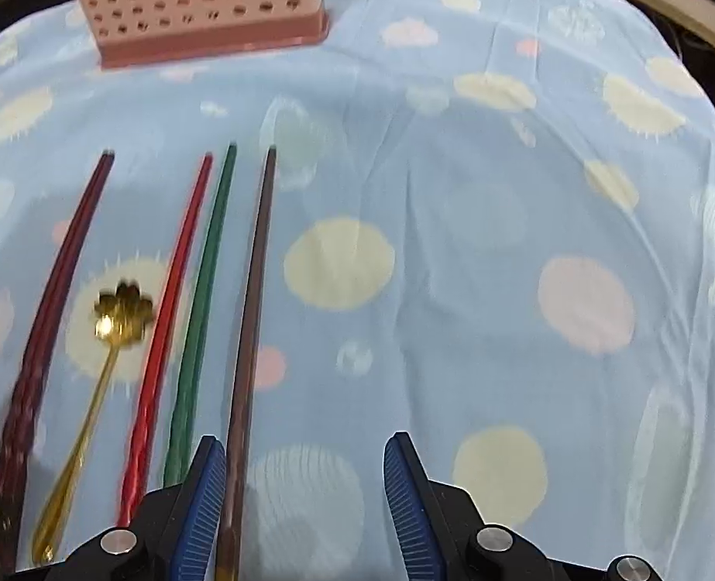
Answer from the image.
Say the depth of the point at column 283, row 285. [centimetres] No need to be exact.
approx. 20 centimetres

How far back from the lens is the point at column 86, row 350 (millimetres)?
approx. 179 millimetres

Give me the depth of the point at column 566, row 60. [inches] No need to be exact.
approx. 12 inches

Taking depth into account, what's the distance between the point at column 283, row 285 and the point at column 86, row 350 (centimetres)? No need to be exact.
approx. 9 centimetres

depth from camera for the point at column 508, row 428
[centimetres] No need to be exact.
approx. 16 centimetres

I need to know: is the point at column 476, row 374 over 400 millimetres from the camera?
no

